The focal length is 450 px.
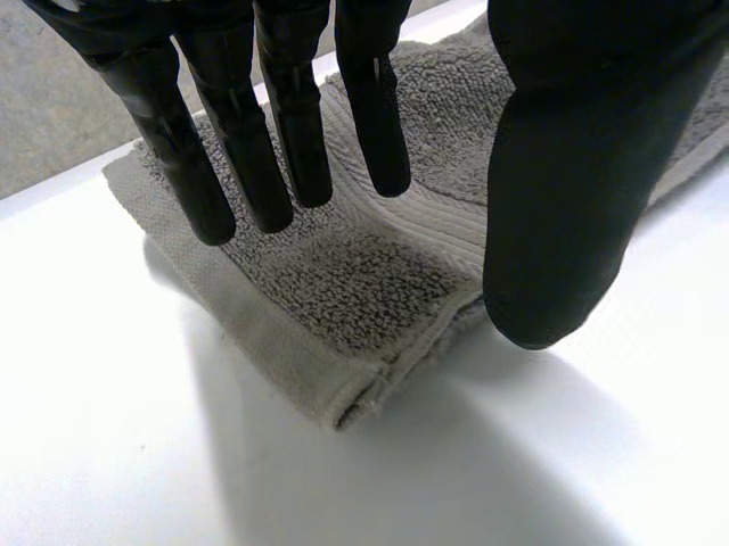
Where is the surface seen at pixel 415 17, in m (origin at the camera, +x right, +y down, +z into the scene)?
(0.080, -0.418, 0.715)

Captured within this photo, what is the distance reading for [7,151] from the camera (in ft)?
1.865

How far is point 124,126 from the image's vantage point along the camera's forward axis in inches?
24.22

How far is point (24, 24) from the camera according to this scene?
52.9 centimetres

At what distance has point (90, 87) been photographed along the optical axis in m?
0.580

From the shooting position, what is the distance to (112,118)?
605 mm

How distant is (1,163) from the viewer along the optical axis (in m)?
0.570

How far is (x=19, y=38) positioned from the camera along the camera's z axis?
532mm

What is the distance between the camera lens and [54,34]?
1.788ft

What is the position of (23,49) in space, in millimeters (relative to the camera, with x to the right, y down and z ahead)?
(-414, -276, 537)

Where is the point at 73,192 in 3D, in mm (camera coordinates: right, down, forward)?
(-347, -100, 527)

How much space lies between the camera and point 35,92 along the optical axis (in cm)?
55.8
